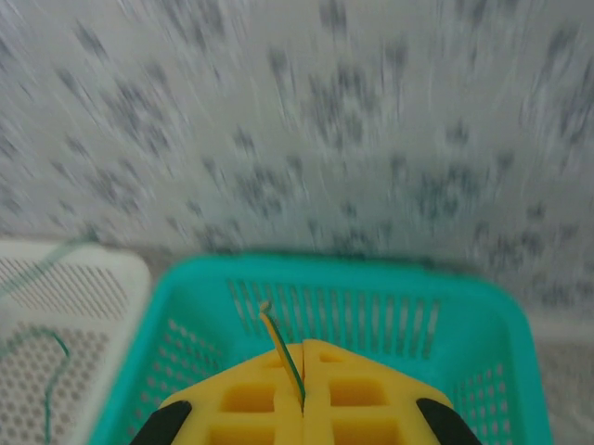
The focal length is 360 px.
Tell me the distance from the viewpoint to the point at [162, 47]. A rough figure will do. 7 inches
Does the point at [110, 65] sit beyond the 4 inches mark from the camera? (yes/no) yes
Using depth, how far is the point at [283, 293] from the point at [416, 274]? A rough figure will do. 4 inches
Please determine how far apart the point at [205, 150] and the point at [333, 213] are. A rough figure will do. 4 inches
